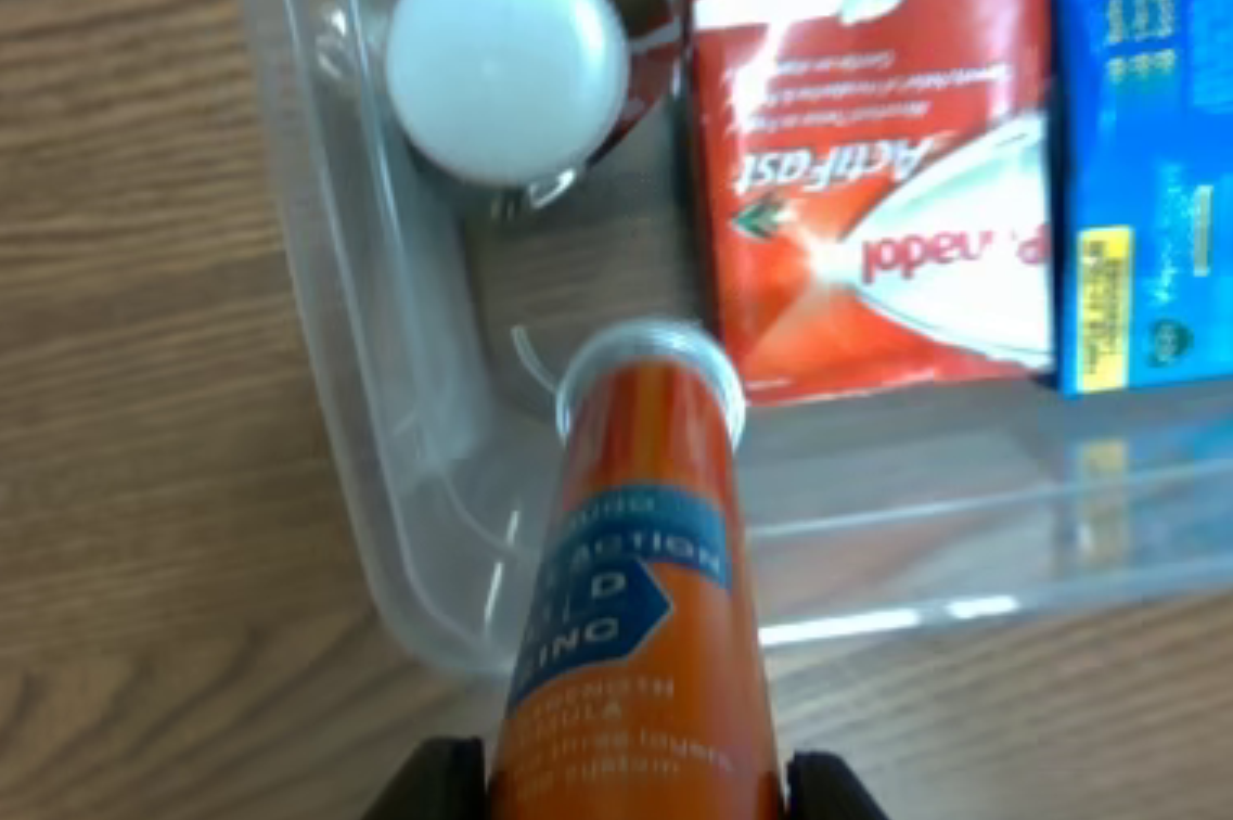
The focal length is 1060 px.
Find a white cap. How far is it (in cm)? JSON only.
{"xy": [509, 43], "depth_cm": 12.5}
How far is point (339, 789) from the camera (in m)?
0.289
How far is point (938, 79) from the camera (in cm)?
20.7
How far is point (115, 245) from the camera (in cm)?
24.7
